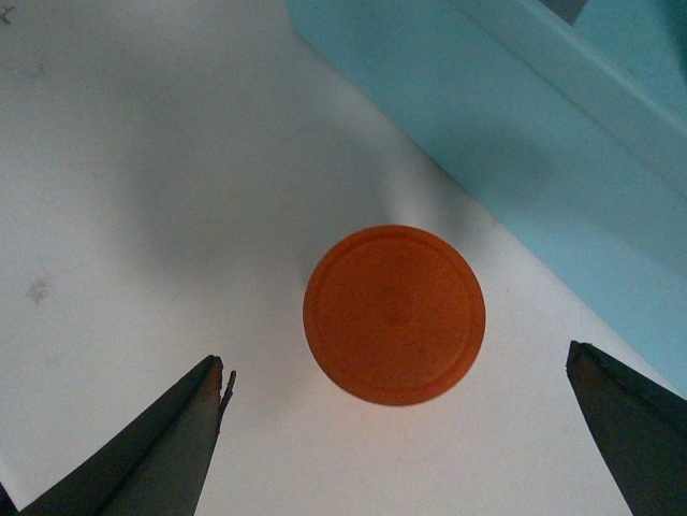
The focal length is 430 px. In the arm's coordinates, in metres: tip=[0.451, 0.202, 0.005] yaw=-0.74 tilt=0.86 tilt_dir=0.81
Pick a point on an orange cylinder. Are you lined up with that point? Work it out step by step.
Orange cylinder: at (394, 314)
Spot straight below the gripper: (375, 361)
Offset right in the image ≈ 0.005 m
Offset up in the image ≈ 0.011 m
Image right, in the arm's axes = (cos(yaw), sin(yaw)) = (cos(-0.74), sin(-0.74)) = (0.738, -0.674)
Image up, in the arm's axes = (-sin(yaw), cos(yaw)) = (0.674, 0.738)
Move = offset right · image right + offset up · image up = 0.005 · (0.738, -0.674) + 0.011 · (0.674, 0.738) = (0.011, 0.005) m
Target = tip + move = (0.451, 0.202) + (0.011, 0.005) = (0.462, 0.207) m
Distance to move = √(0.011² + 0.005²) = 0.012 m
Lined up (within 0.02 m)? 0.012 < 0.02, so yes
